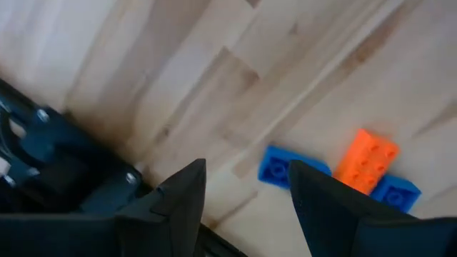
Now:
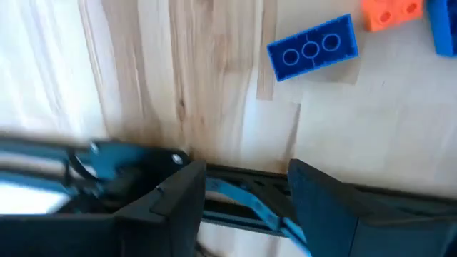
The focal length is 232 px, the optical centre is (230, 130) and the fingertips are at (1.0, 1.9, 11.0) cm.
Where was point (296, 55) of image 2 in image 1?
[282, 171]
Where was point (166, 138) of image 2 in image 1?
[128, 146]
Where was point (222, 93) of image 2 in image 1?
[207, 148]
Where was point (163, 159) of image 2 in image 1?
[114, 166]
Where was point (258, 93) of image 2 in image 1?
[235, 167]
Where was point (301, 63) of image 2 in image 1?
[281, 179]
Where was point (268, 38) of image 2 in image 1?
[271, 139]
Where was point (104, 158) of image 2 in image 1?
[48, 131]
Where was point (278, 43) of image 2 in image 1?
[278, 156]
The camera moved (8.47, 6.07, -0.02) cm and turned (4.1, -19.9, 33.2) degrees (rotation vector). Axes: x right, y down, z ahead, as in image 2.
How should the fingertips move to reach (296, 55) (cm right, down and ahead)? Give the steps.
In image 1: (282, 171)
Lens distortion: small
Corrected for the turn = (282, 171) rotated by (-4.1, 19.9, -33.2) degrees = (397, 128)
Disparity in x = 397 - 296 = 101 px
Pixels from centre = 397 - 230 = 167 px
Depth = (focal length * move right - pixels from centre * move ahead) / disparity = (232 * 8.47 - 167 * (-0.02)) / 101 = (1965.04 - (-3.34)) / 101 = 1968.38 / 101 = 19.5 cm
Right of the camera = (x - centre x) * depth / focal length = (296 - 230) * 19.5 / 232 = 5.5 cm
Down from the camera = (y - centre y) * depth / focal length = (55 - 130) * 19.5 / 232 = -6.3 cm
Offset = (right, down, depth) - fingertips = (5.5, -6.3, 19.5) - (1.0, 1.9, 11.0) = (4.5, -8.2, 8.5) cm
Would closing now pinch that exact spot? no
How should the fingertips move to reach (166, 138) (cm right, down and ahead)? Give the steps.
In image 1: (128, 146)
Lens distortion: small
Corrected for the turn = (128, 146) rotated by (-4.1, 19.9, -33.2) degrees = (237, 189)
Disparity in x = 237 - 166 = 71 px
Pixels from centre = 237 - 230 = 7 px
Depth = (focal length * move right - pixels from centre * move ahead) / disparity = (232 * 8.47 - 7 * (-0.02)) / 71 = (1965.04 - (-0.14)) / 71 = 1965.18 / 71 = 27.7 cm
Right of the camera = (x - centre x) * depth / focal length = (166 - 230) * 27.7 / 232 = -7.6 cm
Down from the camera = (y - centre y) * depth / focal length = (138 - 130) * 27.7 / 232 = 1.0 cm
Offset = (right, down, depth) - fingertips = (-7.6, 1.0, 27.7) - (1.0, 1.9, 11.0) = (-8.6, -0.9, 16.7) cm
Would closing now pinch that exact spot? no
